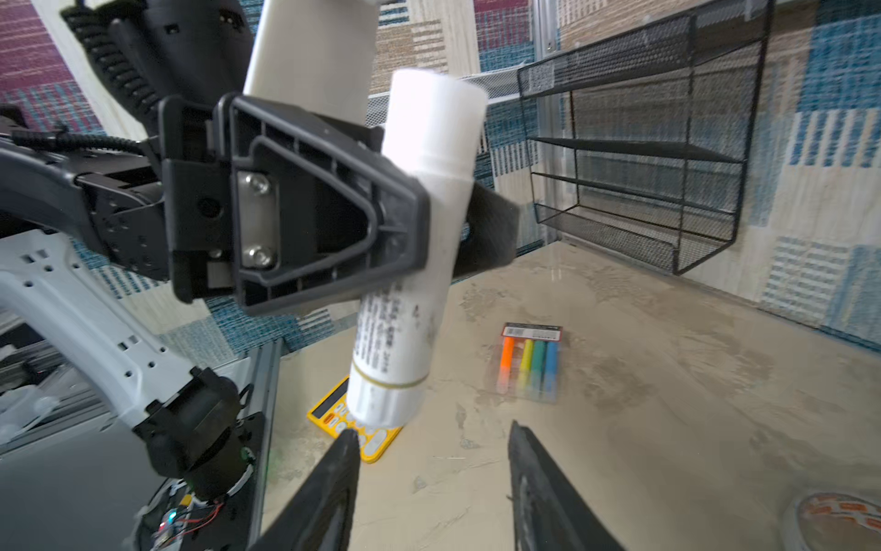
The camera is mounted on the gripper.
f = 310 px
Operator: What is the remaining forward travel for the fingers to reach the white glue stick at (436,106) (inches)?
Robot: Around 0.6 in to go.
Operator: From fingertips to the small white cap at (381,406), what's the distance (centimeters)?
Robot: It's 2.1 cm.
